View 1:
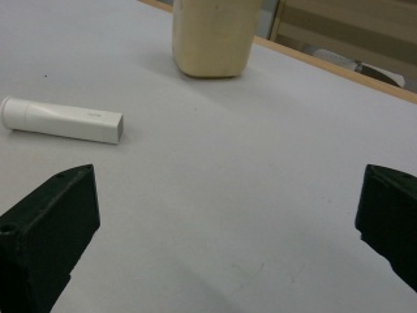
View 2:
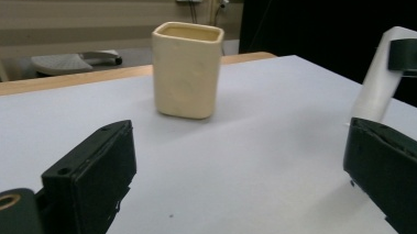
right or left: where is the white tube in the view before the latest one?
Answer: left
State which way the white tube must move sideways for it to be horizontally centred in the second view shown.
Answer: left
